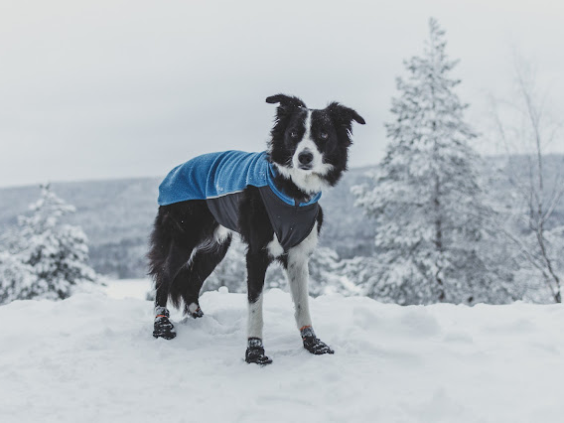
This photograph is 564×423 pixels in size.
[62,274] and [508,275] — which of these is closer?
[508,275]

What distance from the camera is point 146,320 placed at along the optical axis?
17.6 feet

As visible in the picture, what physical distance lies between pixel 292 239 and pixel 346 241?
23822 mm

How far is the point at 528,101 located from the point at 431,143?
3.11 m

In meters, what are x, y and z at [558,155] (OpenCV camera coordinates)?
(8.11, -1.65, 14.58)

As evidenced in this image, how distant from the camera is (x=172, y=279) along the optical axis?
17.6ft

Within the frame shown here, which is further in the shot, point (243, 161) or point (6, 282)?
point (6, 282)

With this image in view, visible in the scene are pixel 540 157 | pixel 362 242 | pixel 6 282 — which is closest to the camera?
pixel 540 157

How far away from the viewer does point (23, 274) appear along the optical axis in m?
18.7

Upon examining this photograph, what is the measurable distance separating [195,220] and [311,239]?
1.35 metres

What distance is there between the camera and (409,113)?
17.2m

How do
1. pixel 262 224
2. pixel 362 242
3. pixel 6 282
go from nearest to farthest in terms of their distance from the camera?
pixel 262 224 < pixel 6 282 < pixel 362 242

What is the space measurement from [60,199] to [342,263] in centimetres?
1235

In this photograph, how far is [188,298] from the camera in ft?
17.9

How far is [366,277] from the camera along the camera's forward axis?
17.5m

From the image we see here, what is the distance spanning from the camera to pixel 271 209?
4383 millimetres

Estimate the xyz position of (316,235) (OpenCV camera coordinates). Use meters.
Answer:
(0.33, 0.24, 4.80)

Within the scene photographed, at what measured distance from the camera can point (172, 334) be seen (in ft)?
15.7

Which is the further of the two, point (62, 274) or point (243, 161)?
point (62, 274)

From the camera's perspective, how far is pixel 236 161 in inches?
201

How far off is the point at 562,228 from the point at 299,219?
14172 millimetres

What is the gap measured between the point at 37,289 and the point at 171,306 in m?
15.7

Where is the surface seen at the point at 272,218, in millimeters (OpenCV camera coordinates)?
(-83, 66, 4391)
